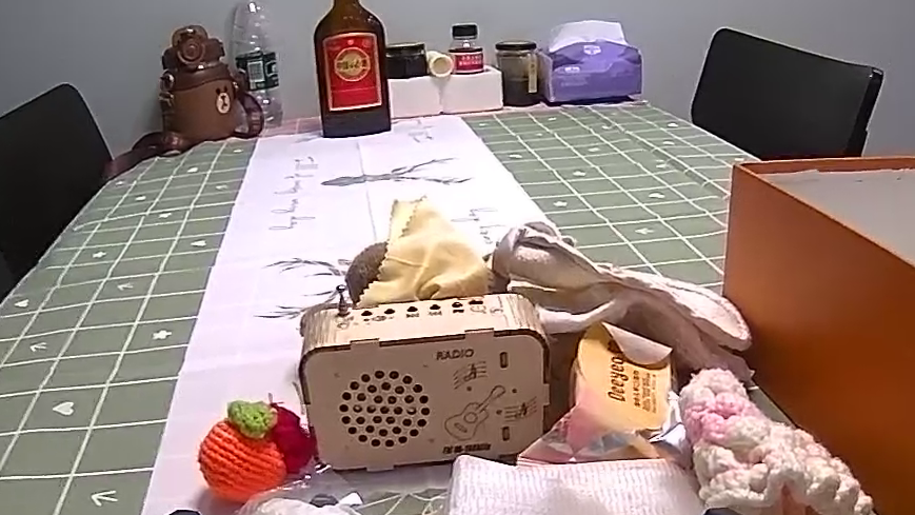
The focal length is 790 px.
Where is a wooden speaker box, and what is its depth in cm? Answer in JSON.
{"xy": [398, 380], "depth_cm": 36.3}
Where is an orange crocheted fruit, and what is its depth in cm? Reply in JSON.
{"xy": [240, 466], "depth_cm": 34.8}
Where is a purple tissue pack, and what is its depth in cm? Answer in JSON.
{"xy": [592, 72], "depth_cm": 115.3}
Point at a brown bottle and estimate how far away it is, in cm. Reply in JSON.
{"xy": [345, 38], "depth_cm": 100.1}
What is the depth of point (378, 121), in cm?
105.7
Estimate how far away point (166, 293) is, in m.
0.605
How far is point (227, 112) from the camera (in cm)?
109.5
